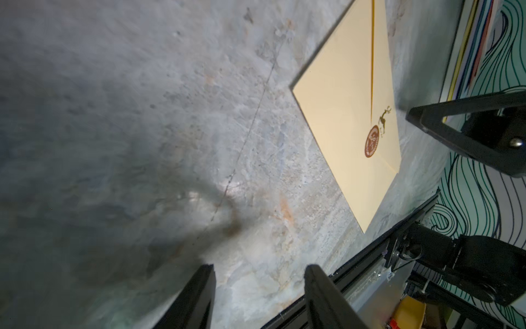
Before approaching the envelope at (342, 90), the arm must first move 0.061 metres right and 0.074 metres up.
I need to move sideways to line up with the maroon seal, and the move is 0.116 metres right.
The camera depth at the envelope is 0.135 metres.
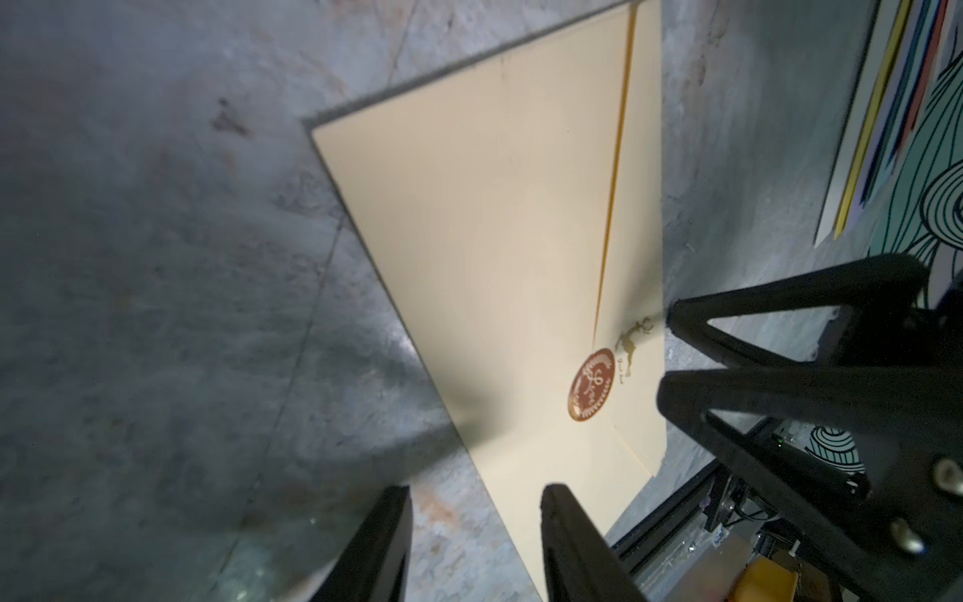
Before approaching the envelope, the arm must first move 0.006 metres right and 0.077 metres up.
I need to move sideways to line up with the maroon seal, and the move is 0.048 metres right.
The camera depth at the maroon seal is 0.142 metres.
